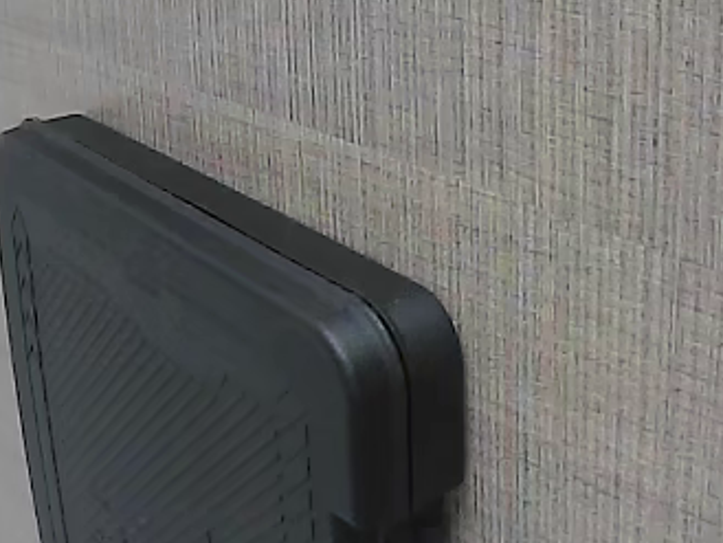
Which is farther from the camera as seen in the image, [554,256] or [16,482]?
[16,482]

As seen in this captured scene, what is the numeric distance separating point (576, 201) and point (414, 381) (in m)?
0.032

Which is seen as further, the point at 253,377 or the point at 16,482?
the point at 16,482

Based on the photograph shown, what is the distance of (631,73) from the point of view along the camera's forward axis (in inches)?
5.07

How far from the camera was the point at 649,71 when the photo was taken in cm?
12.7

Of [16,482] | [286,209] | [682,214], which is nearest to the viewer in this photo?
[682,214]

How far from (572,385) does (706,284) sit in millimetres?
24

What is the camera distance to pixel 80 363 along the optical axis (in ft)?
0.673

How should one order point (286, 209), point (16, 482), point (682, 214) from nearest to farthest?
point (682, 214) < point (286, 209) < point (16, 482)

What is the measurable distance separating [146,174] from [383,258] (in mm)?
47

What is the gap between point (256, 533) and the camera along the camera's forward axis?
6.78 inches

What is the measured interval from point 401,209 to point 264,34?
0.036 meters

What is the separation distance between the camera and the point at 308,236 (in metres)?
0.170

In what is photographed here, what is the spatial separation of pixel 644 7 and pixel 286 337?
6.2 cm

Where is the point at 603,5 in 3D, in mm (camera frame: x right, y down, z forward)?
(26, -30, 129)

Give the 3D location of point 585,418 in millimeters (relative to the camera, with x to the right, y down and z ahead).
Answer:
(27, 18, 145)

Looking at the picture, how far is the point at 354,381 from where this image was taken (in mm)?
149

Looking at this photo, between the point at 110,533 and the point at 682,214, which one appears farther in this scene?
the point at 110,533

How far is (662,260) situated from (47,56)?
142mm

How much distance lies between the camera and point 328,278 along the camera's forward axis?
0.522ft

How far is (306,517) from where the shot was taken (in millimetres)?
162

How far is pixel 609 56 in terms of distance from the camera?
130 millimetres

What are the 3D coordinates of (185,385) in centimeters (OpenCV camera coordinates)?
(-2.7, 1.7, 17.7)
